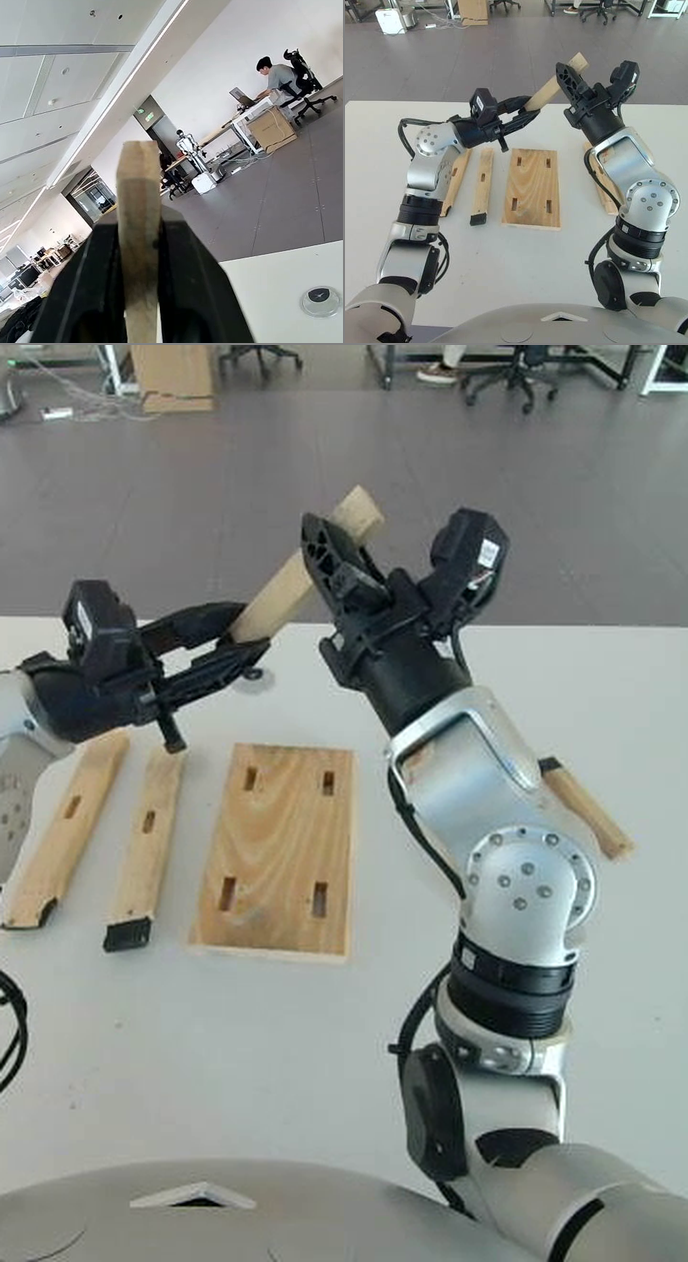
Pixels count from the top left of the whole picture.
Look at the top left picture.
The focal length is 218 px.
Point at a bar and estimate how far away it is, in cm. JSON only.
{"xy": [139, 212], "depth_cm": 6.9}
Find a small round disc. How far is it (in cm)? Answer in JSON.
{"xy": [320, 300], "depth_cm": 33.6}
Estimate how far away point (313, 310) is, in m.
0.330
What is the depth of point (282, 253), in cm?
46.9
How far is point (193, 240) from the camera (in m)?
0.070
